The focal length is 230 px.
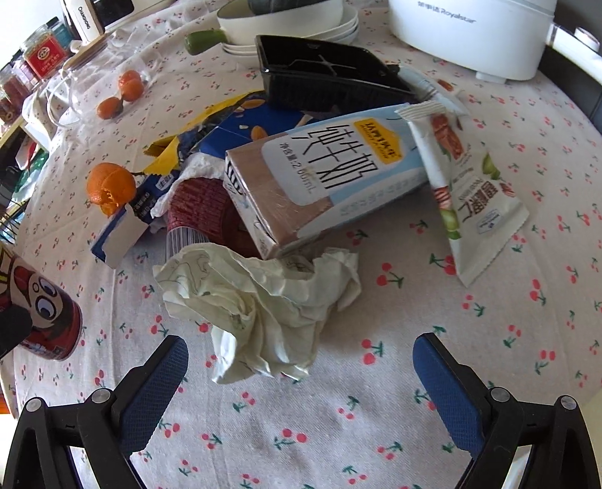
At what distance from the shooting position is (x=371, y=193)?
116 millimetres

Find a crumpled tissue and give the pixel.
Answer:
(260, 309)

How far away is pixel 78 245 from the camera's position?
0.700 feet

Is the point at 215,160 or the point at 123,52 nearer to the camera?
the point at 215,160

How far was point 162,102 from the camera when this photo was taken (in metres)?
0.288

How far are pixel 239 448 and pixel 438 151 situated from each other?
7.40 inches

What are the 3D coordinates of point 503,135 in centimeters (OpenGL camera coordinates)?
(18.0, 10.5, -18.1)

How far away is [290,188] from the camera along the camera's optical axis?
0.105 m

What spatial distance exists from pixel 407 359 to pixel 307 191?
0.313ft

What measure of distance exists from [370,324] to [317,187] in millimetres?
77

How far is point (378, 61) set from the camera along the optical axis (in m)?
0.199

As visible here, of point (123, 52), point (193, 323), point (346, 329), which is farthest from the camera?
point (123, 52)

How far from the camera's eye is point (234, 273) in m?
0.100

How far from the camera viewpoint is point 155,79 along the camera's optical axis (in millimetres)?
329

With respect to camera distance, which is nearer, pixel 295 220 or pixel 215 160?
pixel 295 220

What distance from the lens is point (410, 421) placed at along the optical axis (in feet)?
0.363

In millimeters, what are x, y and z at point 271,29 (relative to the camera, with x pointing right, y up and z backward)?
(-32, 229, -214)

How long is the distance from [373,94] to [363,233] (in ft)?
0.333
